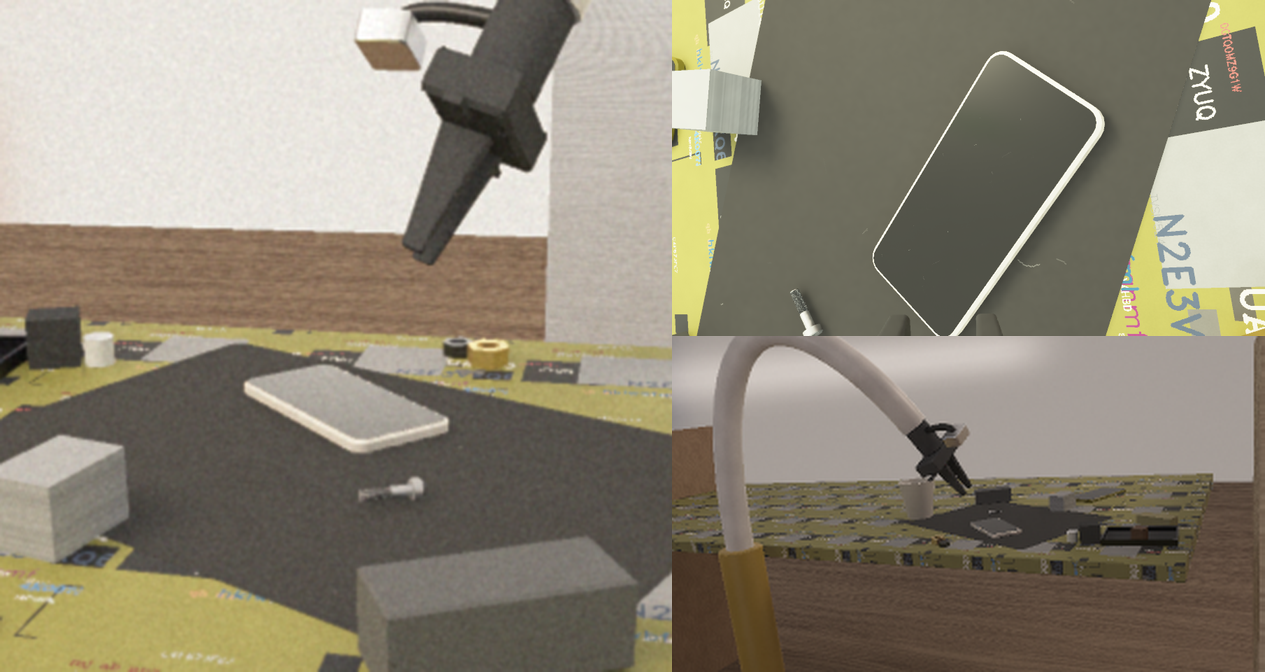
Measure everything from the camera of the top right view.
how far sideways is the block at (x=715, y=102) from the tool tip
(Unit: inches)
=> left by 6.4 inches
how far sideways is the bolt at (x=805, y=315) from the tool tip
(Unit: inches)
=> left by 3.8 inches
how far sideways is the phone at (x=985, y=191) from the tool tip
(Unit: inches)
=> right by 0.6 inches
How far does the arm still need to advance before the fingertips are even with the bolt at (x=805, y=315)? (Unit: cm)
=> 13.4 centimetres
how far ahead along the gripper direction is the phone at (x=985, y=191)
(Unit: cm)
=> 9.7 centimetres
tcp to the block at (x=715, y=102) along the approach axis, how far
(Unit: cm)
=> 18.3 centimetres
